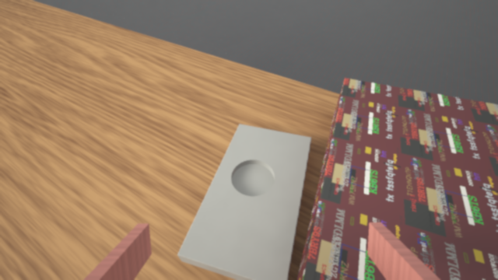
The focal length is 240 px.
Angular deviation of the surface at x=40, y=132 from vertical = 90 degrees
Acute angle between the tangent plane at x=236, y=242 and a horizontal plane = 0 degrees
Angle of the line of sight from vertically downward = 43 degrees
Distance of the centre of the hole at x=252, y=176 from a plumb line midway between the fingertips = 0.064 m
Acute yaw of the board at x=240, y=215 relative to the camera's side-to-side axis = 73 degrees
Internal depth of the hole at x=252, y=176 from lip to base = 0.006 m
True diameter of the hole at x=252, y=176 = 0.033 m
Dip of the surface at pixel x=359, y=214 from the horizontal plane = 0 degrees
